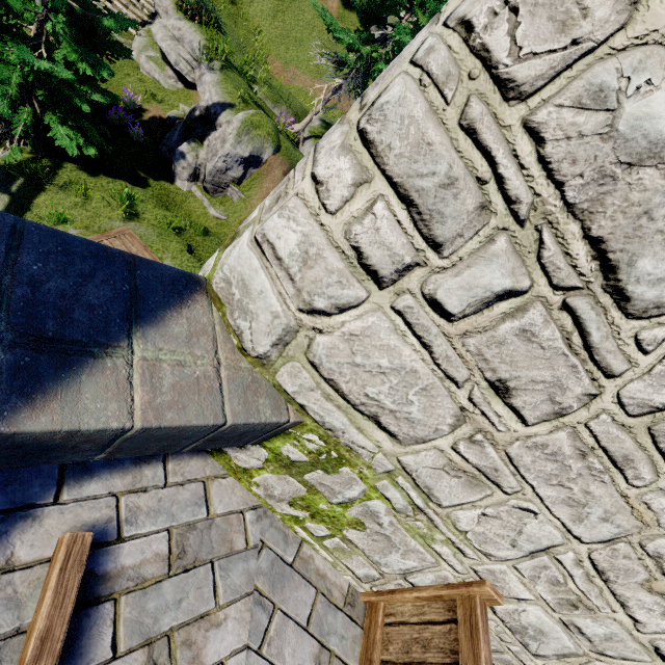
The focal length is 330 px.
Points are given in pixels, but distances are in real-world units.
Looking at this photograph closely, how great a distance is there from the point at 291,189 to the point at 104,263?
1004 mm

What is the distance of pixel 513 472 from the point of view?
1.92 metres

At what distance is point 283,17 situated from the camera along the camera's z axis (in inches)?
725

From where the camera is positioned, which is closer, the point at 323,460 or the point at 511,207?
the point at 511,207

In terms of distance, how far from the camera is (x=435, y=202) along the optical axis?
1.33 m

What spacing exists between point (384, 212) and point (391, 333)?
0.58m

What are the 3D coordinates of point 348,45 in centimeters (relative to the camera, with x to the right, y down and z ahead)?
(57, -1011, 1170)

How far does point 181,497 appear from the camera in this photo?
92.8 inches

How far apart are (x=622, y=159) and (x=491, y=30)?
2.07ft

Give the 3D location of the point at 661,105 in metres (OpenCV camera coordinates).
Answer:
(1.02, -0.71, 1.04)

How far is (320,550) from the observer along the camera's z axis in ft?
9.60

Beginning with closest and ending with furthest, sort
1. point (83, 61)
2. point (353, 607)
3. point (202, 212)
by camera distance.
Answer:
point (353, 607) < point (83, 61) < point (202, 212)

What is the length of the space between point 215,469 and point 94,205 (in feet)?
33.5

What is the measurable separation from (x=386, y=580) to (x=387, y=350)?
2363mm

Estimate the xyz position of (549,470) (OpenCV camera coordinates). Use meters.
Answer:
(1.20, 0.76, 1.84)

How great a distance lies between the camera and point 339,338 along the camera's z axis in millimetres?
1775

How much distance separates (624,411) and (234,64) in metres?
16.9

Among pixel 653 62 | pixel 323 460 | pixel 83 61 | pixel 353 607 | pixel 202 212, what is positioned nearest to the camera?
pixel 653 62

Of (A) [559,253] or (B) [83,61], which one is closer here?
(A) [559,253]

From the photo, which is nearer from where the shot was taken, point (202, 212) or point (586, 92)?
point (586, 92)

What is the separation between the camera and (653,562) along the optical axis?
1979 millimetres

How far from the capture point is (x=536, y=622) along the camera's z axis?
2607mm

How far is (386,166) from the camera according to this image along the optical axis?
1.41 metres
